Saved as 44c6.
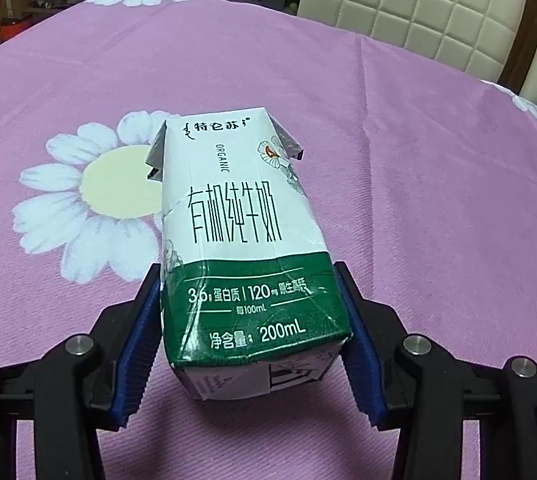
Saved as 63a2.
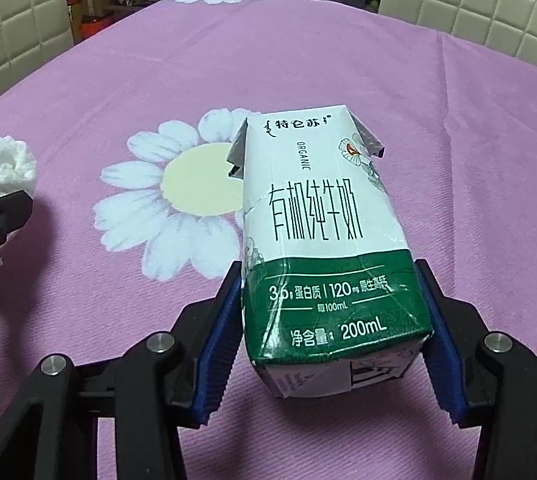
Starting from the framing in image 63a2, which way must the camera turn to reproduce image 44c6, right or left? right
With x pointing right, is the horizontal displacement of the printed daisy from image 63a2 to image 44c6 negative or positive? negative
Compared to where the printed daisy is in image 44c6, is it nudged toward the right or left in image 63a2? right
